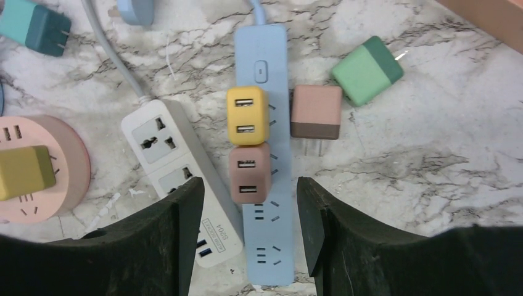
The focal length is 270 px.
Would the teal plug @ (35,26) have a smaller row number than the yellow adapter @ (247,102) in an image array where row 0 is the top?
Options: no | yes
yes
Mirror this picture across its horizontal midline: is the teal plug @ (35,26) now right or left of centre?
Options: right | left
left
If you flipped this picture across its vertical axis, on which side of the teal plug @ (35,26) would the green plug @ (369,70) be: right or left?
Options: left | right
left
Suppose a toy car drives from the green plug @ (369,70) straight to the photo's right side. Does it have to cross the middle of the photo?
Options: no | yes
no
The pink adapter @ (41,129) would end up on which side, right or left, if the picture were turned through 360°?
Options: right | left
left
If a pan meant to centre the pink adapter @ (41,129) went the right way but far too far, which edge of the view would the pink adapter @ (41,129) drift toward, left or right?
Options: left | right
right
